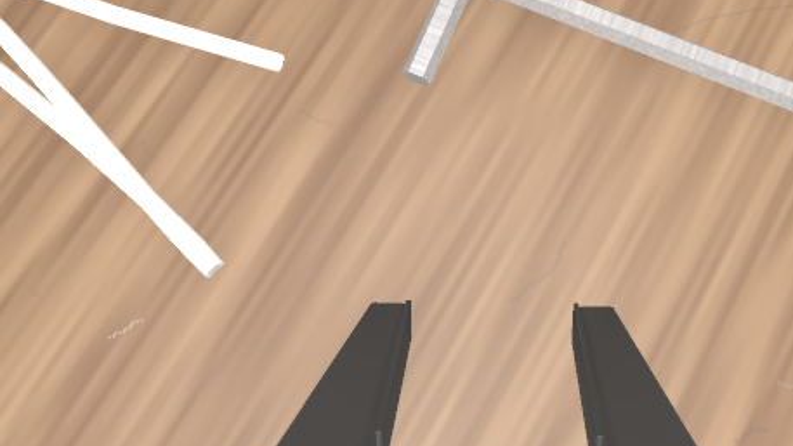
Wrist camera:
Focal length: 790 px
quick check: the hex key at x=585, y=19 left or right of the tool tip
Right
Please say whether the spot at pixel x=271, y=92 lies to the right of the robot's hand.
No
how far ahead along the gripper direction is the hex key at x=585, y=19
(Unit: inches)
1.1 inches
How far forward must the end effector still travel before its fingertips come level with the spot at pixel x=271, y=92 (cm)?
2.2 centimeters
